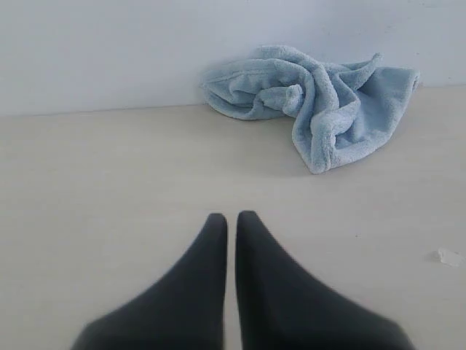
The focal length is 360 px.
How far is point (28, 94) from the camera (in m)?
0.653
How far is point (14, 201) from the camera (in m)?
0.456
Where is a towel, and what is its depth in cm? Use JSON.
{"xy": [320, 102], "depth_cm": 47.9}
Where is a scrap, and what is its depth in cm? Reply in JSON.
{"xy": [448, 255], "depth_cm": 34.0}
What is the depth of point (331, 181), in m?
0.446
